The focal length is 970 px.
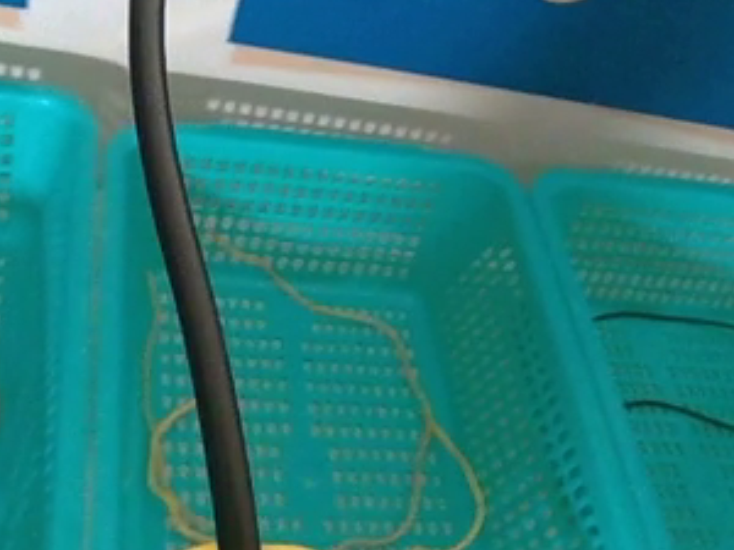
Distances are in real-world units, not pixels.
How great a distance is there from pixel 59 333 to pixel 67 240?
5.5 centimetres

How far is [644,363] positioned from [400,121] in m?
0.242

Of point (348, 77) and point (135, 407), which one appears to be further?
point (348, 77)

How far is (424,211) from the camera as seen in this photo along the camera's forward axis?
0.634 m

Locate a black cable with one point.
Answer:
(162, 145)

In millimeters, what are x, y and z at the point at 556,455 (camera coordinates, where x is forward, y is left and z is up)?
(531, -99, -96)

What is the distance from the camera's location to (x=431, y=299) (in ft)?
2.174

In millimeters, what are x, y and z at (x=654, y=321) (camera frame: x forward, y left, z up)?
(733, -206, -33)

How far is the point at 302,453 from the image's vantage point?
56.9cm

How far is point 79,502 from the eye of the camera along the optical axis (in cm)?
40.2

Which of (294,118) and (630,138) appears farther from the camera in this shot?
(630,138)

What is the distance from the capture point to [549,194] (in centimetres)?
62.7

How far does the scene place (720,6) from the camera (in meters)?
0.610

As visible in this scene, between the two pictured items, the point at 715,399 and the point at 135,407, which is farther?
the point at 715,399

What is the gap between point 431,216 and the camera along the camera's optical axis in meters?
0.637

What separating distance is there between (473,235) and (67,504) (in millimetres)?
327

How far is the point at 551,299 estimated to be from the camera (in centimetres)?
56.8

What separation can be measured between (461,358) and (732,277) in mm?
233
